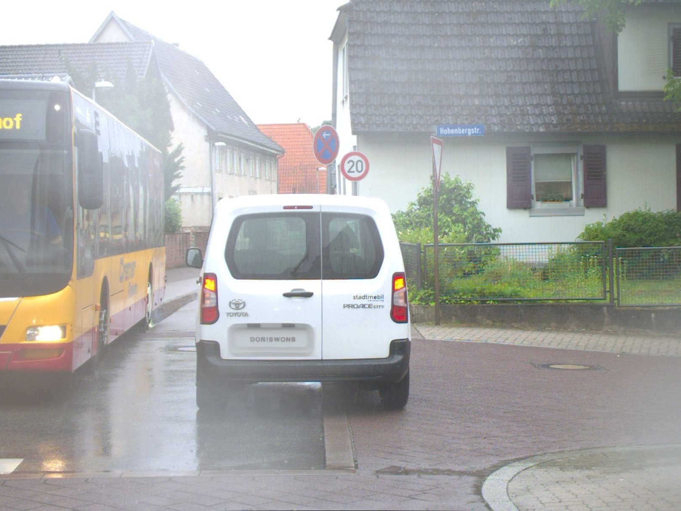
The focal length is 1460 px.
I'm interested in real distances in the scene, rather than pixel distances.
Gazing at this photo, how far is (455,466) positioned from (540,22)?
22751 mm

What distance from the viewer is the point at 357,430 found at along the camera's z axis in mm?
11338

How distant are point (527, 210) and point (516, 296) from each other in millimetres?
9730

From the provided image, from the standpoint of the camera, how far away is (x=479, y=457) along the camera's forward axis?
10109mm

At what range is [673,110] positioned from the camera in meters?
30.0

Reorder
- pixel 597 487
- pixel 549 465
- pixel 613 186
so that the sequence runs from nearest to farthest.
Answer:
pixel 597 487
pixel 549 465
pixel 613 186

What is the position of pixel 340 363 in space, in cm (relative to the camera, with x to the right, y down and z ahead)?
(0, 85, 1163)

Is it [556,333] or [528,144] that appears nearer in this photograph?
[556,333]

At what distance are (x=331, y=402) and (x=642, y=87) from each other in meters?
20.3

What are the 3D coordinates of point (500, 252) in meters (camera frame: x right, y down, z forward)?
(3.11, -0.06, 28.35)

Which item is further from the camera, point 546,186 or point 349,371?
point 546,186

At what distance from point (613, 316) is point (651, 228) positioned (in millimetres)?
7576

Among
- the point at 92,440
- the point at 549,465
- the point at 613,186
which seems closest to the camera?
the point at 549,465

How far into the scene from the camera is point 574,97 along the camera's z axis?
30261mm

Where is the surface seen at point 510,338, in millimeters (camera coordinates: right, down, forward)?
(2176, 1053, 18714)

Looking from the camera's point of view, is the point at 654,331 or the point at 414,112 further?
the point at 414,112

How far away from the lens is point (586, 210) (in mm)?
29882

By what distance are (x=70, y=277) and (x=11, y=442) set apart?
4.81 feet

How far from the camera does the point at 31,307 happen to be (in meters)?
12.3

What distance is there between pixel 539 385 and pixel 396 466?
4797mm

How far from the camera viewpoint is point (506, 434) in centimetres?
1132

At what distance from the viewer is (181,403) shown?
1155 centimetres

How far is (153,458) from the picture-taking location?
11228 mm
